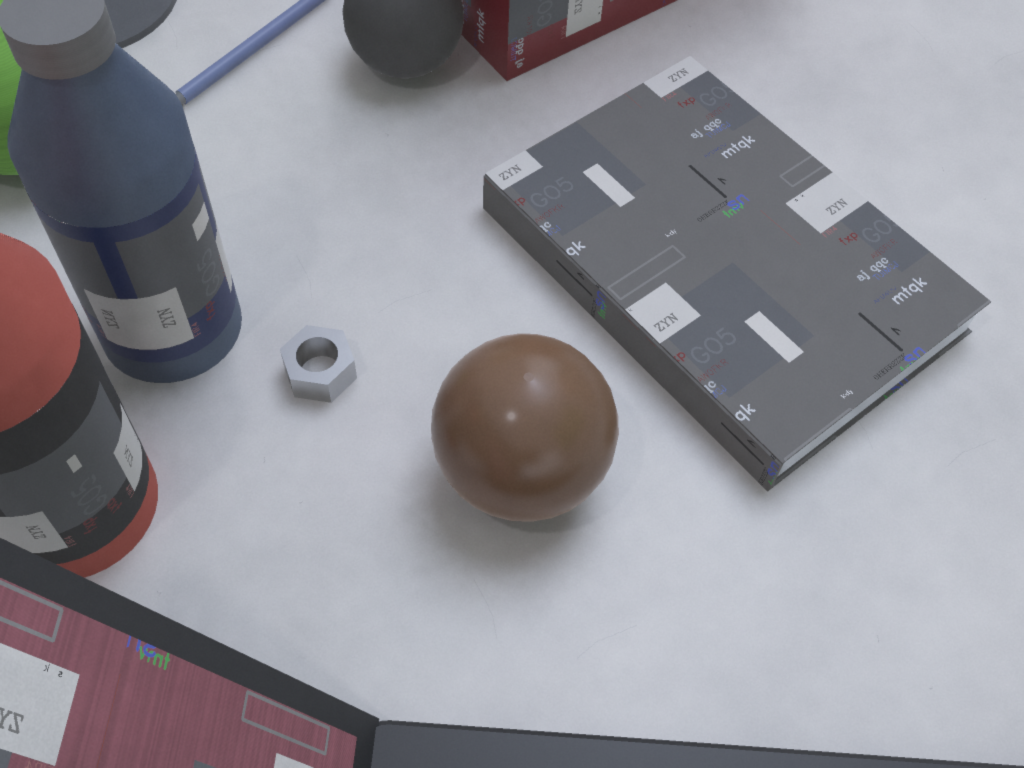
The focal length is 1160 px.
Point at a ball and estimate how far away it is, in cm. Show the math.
Pixel: (524, 427)
Edges: (458, 361), (590, 493)
Size in the image = sqrt((590 - 458)^2 + (493 - 361)^2) = 187 px
Actual size ≈ 6.4 cm
Distance = focal length * actual size / size in the image = 1160 * 6.4 / 187 = 39.7 cm
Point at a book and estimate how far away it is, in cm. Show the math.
Pixel: (732, 265)
Edges: (593, 112), (883, 400)
Size in the image = sqrt((883 - 593)^2 + (400 - 112)^2) = 409 px
Actual size ≈ 17.6 cm
Distance = focal length * actual size / size in the image = 1160 * 17.6 / 409 = 49.9 cm
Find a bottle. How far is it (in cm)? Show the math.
Pixel: (119, 192)
Edges: (34, 207), (197, 159)
Size in the image = sqrt((197 - 34)^2 + (207 - 159)^2) = 170 px
Actual size ≈ 5.4 cm
Distance = focal length * actual size / size in the image = 1160 * 5.4 / 170 = 36.8 cm
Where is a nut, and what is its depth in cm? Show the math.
Pixel: (311, 348)
Edges: (306, 325), (331, 401)
Size in the image = sqrt((331 - 306)^2 + (401 - 325)^2) = 80 px
Actual size ≈ 3.2 cm
Distance = focal length * actual size / size in the image = 1160 * 3.2 / 80 = 46.4 cm
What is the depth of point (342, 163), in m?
0.520
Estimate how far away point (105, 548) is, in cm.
40.4
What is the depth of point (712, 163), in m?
0.497
